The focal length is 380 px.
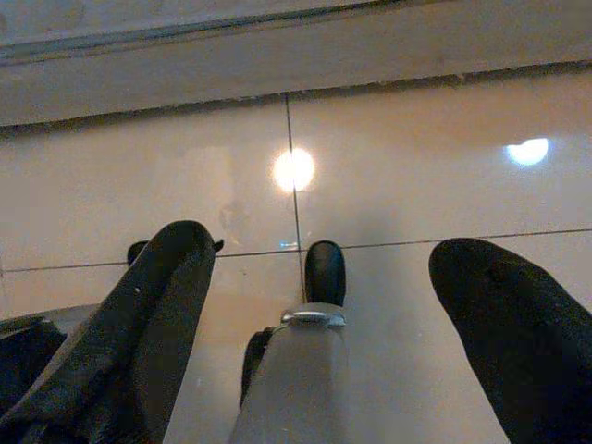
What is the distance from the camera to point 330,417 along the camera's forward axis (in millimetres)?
175

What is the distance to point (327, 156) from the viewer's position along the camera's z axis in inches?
24.87

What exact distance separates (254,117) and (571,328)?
0.613 metres

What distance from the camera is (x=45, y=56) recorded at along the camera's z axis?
37.8 centimetres

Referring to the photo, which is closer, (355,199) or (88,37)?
(88,37)

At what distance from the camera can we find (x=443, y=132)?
0.615m

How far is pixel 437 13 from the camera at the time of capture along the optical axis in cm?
38.4

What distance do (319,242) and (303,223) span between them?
42mm

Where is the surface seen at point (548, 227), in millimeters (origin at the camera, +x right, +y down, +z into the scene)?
(413, 11, 621)

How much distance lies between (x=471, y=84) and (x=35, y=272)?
82.4 cm

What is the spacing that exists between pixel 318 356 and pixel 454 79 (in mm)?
541

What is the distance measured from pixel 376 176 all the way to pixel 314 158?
0.351 ft

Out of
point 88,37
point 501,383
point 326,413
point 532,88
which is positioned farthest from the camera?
point 532,88

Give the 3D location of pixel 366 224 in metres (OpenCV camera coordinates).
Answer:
(0.117, 0.007, 0.636)

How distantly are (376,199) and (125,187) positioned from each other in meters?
0.436

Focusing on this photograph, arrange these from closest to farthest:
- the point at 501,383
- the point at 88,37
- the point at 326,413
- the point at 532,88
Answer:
the point at 501,383
the point at 326,413
the point at 88,37
the point at 532,88

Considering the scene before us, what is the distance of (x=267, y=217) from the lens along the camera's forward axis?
0.649 metres

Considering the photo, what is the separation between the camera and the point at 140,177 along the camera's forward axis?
0.659m

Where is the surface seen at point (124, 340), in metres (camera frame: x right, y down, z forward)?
(-0.027, 0.019, 0.060)

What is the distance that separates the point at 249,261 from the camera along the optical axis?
0.658 metres

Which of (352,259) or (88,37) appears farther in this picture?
(352,259)

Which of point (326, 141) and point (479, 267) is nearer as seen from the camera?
point (479, 267)

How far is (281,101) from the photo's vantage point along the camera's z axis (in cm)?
62.8
